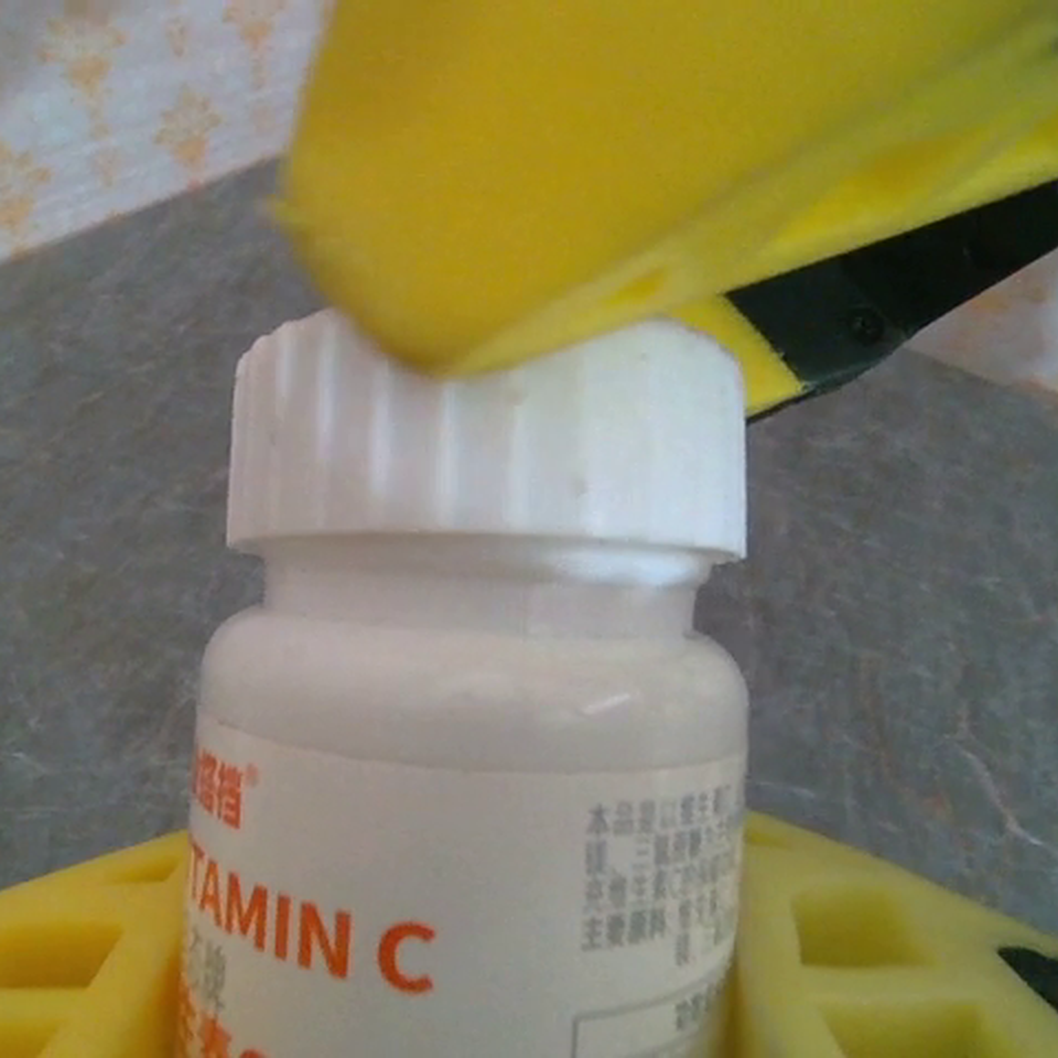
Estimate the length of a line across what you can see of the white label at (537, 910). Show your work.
Real span: about 3.9 cm
Edges: (188, 887), (734, 923)
Span in the image = sqrt((734 - 188)^2 + (923 - 887)^2) = 547 px
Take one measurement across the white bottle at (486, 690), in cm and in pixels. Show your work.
Real span: about 4.0 cm
Edges: (201, 683), (746, 697)
Span in the image = sqrt((746 - 201)^2 + (697 - 683)^2) = 545 px
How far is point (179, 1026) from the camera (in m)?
0.064
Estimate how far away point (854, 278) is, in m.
0.129
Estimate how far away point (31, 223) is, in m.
0.510
